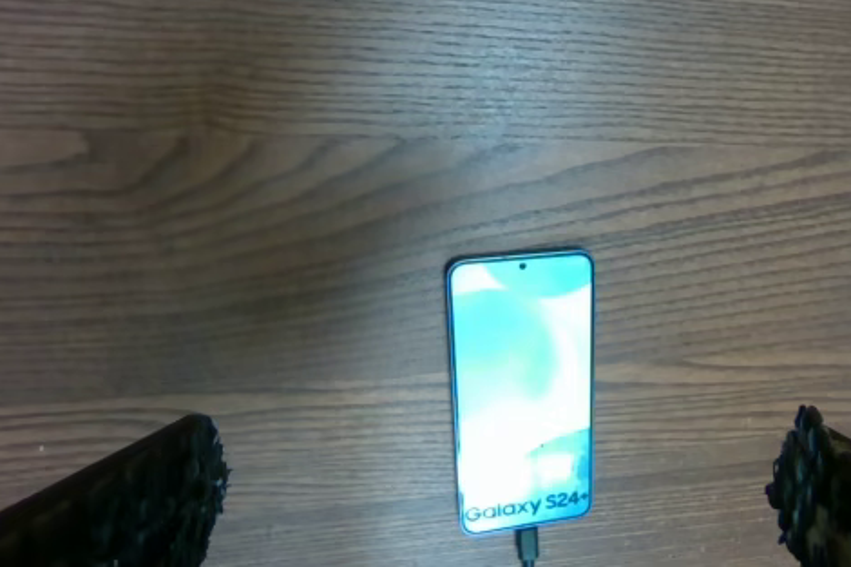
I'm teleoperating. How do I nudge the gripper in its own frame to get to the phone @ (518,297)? 0.4 cm to the right; 8.2 cm down; 18.1 cm forward
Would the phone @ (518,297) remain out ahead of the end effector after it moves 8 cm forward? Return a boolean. true
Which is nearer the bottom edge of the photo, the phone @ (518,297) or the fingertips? the fingertips
